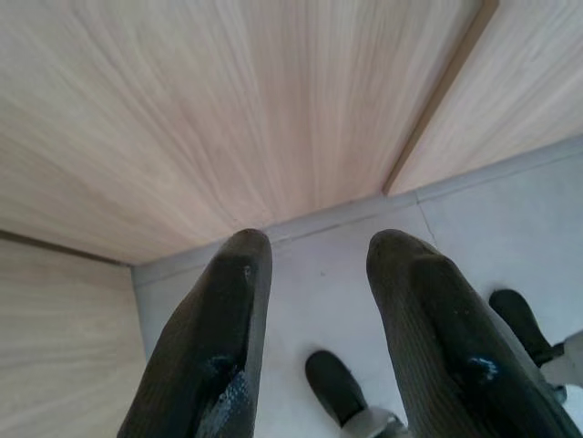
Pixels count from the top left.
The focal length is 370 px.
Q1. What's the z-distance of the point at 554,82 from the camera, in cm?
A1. 38.8

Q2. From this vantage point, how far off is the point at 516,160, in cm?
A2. 71.4

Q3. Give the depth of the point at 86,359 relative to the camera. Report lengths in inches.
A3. 18.5

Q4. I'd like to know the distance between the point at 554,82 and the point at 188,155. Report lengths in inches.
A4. 15.1

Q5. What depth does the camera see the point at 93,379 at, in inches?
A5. 18.5

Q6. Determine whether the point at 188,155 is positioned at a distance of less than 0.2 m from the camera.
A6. No

